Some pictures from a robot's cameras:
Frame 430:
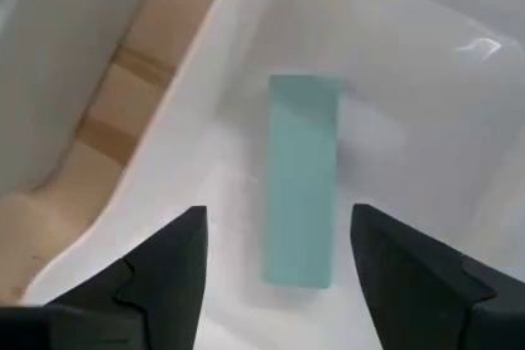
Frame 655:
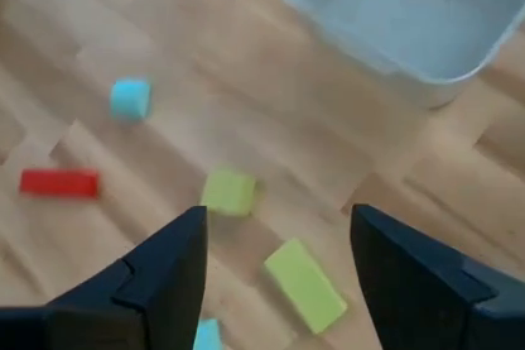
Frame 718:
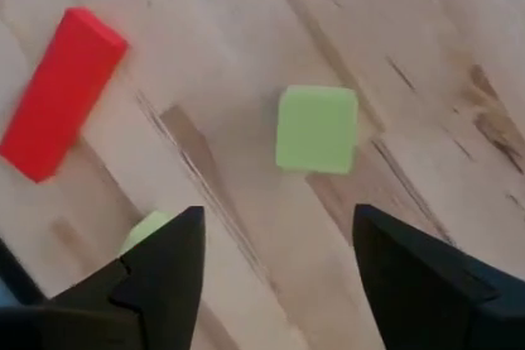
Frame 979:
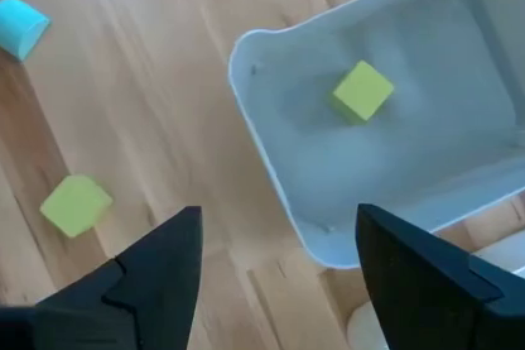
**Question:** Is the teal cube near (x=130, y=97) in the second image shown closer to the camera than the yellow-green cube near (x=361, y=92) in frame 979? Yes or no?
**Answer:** no

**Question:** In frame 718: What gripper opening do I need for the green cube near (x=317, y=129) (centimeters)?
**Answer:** 3.2 centimetres

